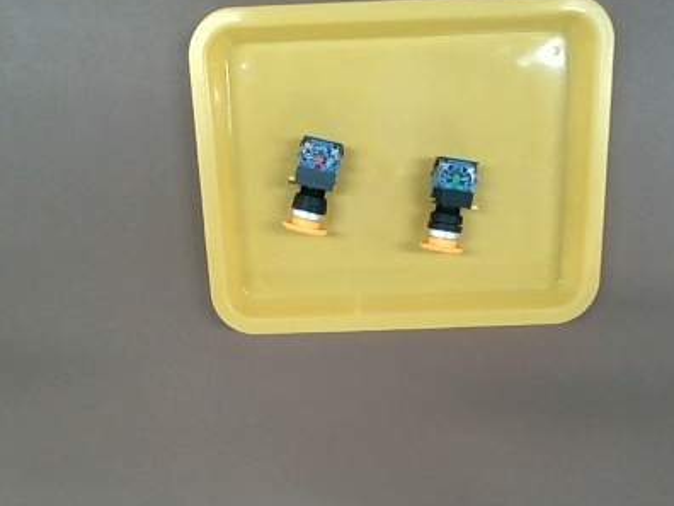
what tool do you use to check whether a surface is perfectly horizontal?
a spirit level
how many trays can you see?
just one
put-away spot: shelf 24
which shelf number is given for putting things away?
shelf 24
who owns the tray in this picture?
can't tell from the photo
The yellow tray near [232, 152] — depth?
Around 0.573 m.
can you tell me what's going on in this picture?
a yellow plastic tray sits on a plain brownish-grey surface, holding a couple of push-button switch parts with orange caps and dark bodies.
